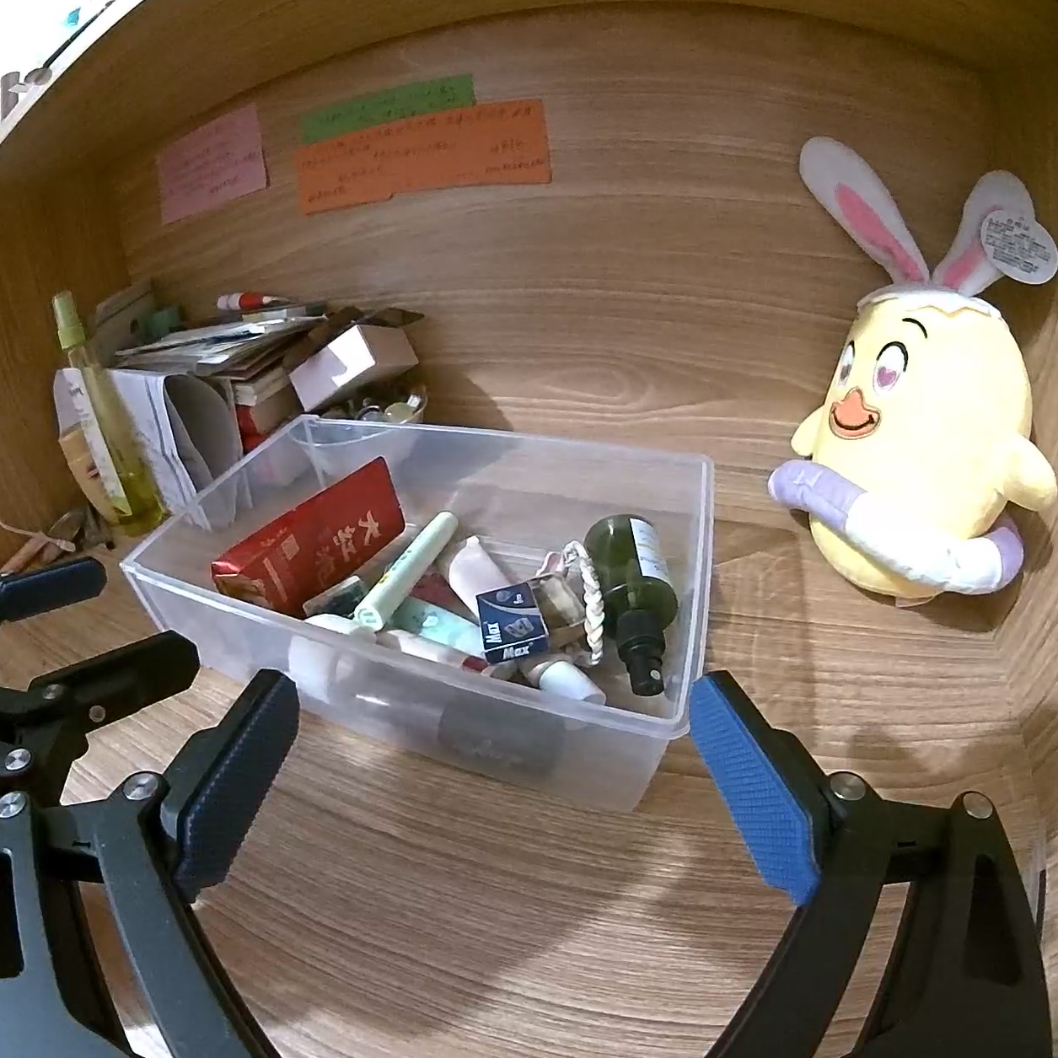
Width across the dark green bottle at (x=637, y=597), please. 3.3 centimetres
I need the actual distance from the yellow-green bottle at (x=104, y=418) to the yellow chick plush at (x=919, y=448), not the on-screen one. 52.7 centimetres
